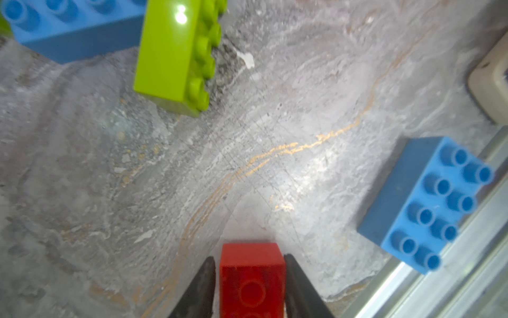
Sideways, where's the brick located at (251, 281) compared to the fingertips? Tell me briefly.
Around 0.002 m right.
